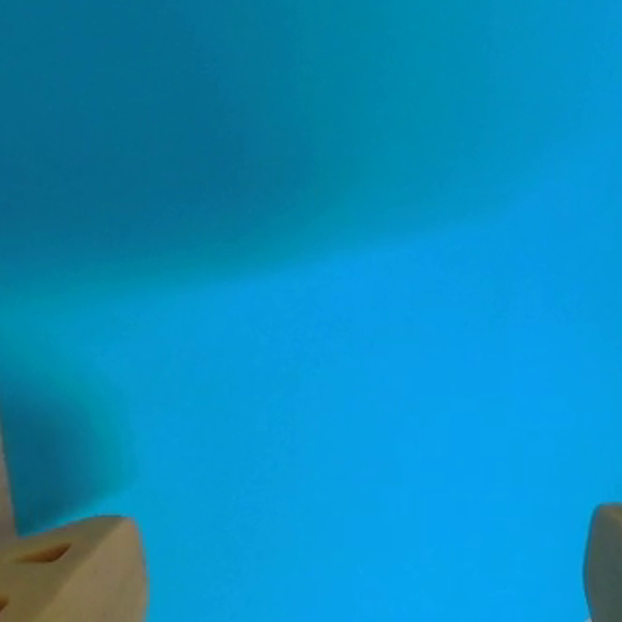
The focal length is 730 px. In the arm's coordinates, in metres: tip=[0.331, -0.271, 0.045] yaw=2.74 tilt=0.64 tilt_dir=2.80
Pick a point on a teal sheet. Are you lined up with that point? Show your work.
Teal sheet: at (386, 147)
Where the gripper would land, going straight down: (254, 434)
Offset right in the picture ≈ 0.023 m
Offset up in the picture ≈ 0.042 m
Picture right, in the arm's axes = (cos(yaw), sin(yaw)) = (cos(2.74), sin(2.74)) = (-0.920, 0.391)
Picture up, in the arm's axes = (-sin(yaw), cos(yaw)) = (-0.391, -0.920)
Move = offset right × picture right + offset up × picture up = 0.023 × (-0.920, 0.391) + 0.042 × (-0.391, -0.920) = (-0.038, -0.030) m
Target = tip + move = (0.331, -0.271) + (-0.038, -0.030) = (0.293, -0.301) m
Distance to move = √((-0.038)² + (-0.030)²) = 0.048 m
Lined up (within 0.02 m)? 0.048 ≥ 0.02, so no
